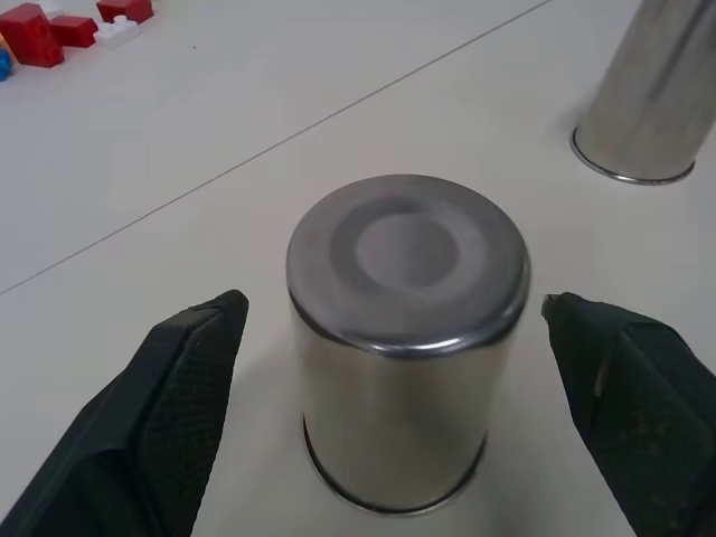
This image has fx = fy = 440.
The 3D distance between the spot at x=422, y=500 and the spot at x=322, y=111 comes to 0.22 m.
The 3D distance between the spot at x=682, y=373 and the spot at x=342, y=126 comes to 0.22 m.
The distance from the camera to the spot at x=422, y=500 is 0.12 m.
